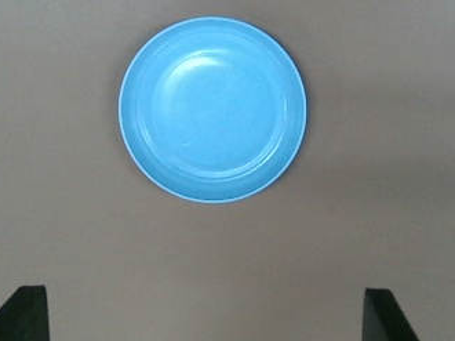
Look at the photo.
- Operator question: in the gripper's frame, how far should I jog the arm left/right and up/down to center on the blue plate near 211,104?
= Left 2.0cm / up 3.8cm
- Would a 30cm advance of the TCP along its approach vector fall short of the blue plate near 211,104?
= Yes
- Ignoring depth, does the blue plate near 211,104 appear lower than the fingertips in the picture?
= No
